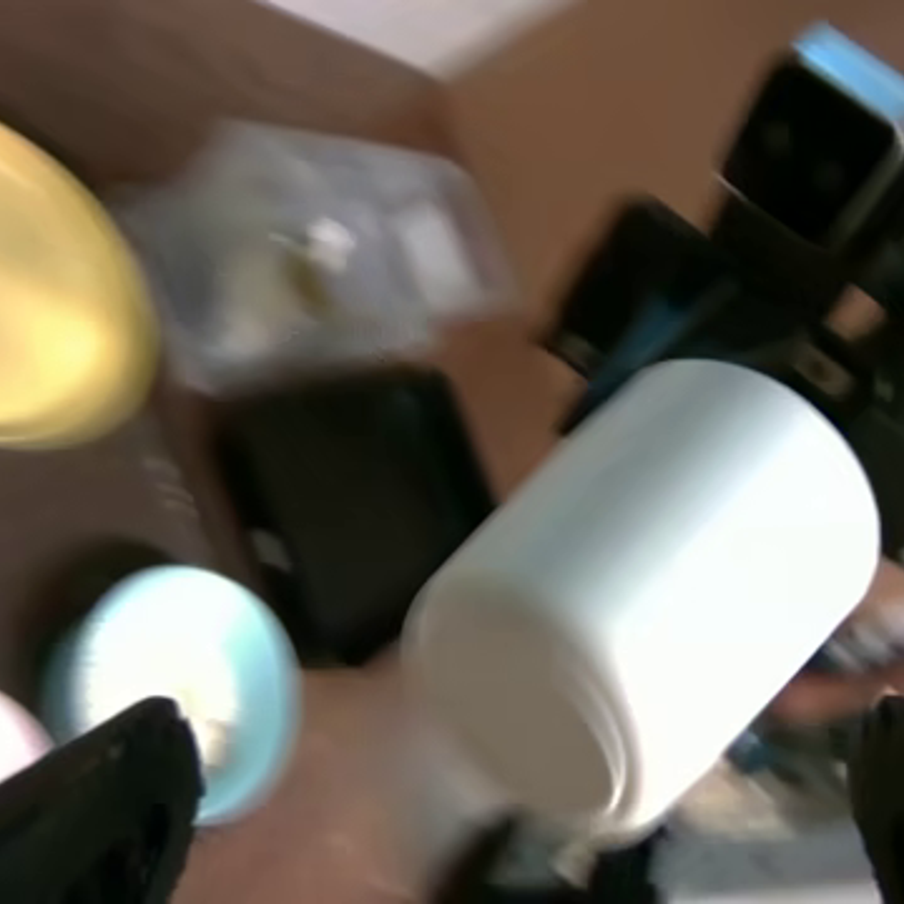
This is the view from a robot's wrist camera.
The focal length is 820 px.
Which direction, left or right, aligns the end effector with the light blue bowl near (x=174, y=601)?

Left.

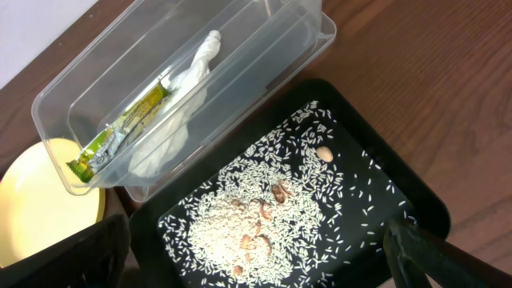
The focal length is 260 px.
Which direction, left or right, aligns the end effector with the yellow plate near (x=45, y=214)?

Left.

